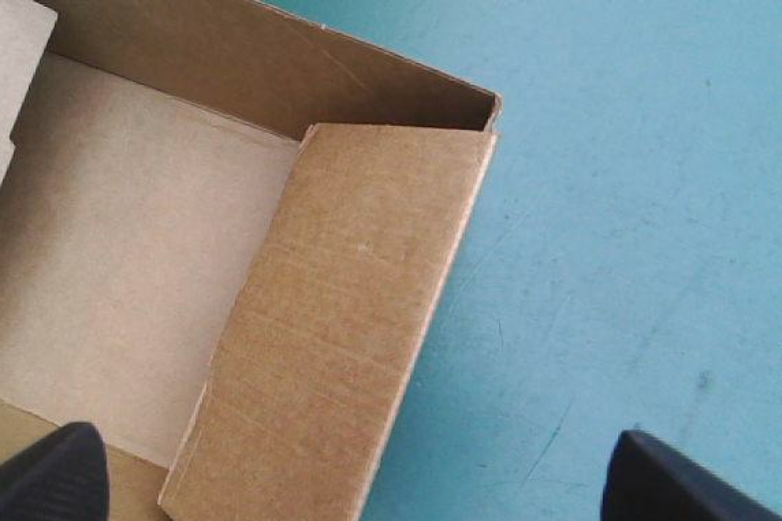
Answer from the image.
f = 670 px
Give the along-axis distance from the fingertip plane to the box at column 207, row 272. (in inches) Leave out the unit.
8.7
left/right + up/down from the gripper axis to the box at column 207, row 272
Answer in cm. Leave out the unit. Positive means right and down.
(-7.4, 3.6)
